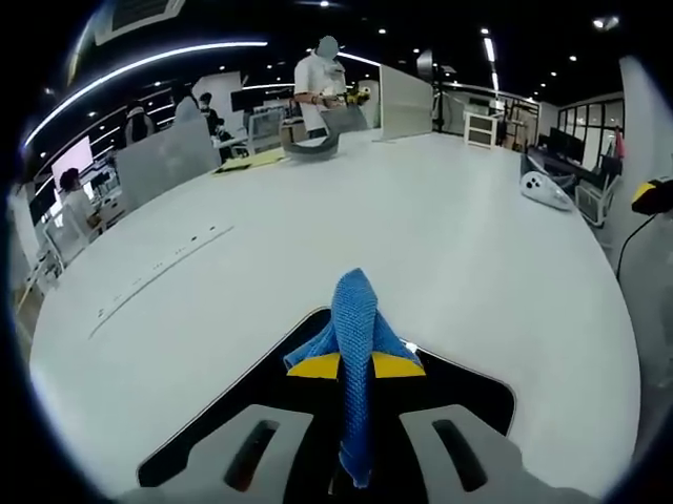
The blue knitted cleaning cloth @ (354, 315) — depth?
around 12.1 cm
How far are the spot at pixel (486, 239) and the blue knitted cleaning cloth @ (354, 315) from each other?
around 20.9 cm
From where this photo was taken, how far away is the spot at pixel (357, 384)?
around 8.9 cm
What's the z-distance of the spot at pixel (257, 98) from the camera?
around 291.8 cm
